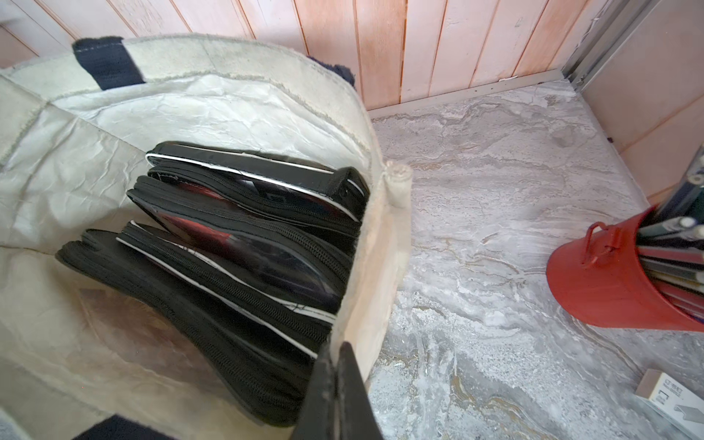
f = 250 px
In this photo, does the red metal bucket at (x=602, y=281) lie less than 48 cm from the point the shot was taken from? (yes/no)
Yes
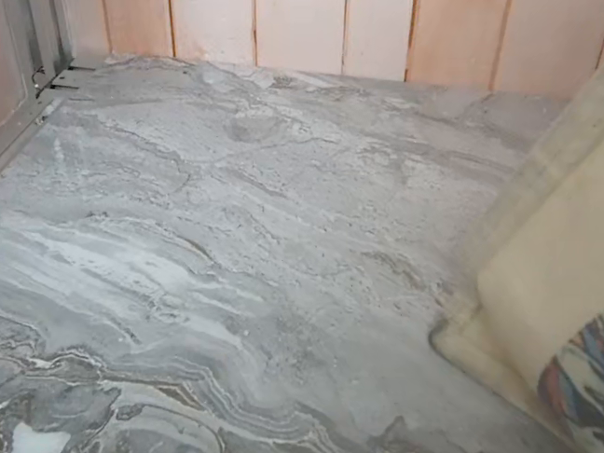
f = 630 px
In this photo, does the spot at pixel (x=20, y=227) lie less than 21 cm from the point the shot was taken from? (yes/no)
No
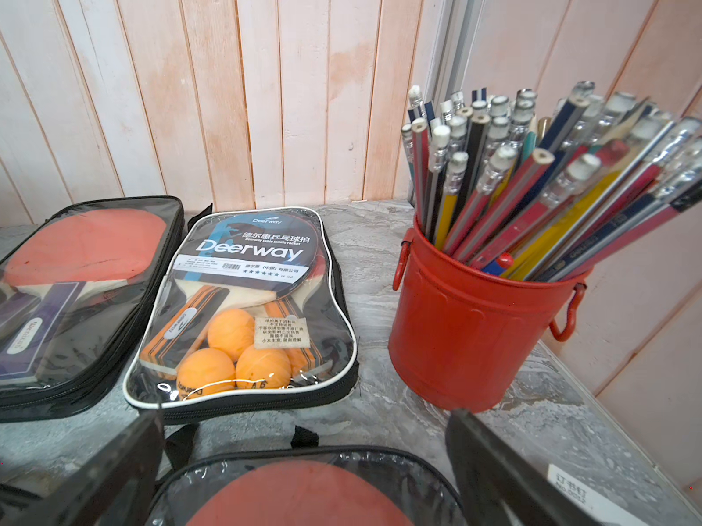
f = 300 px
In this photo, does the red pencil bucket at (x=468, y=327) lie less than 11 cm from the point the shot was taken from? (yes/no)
No
